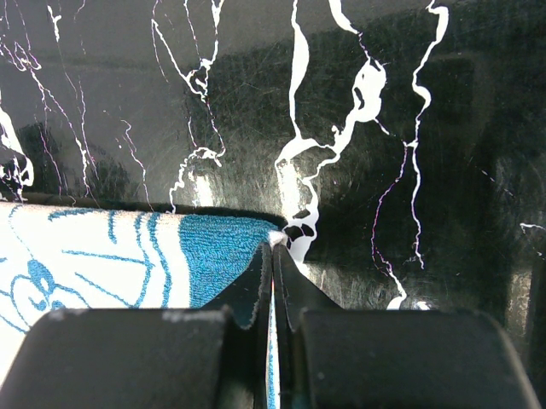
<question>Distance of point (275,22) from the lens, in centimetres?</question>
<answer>12.4 centimetres</answer>
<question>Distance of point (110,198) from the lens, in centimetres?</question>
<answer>18.9 centimetres</answer>
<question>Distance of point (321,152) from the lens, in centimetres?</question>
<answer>13.2 centimetres</answer>
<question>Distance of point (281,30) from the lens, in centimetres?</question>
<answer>12.4 centimetres</answer>
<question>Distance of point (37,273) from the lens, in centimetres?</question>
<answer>22.0 centimetres</answer>
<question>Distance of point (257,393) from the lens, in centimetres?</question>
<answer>6.9 centimetres</answer>
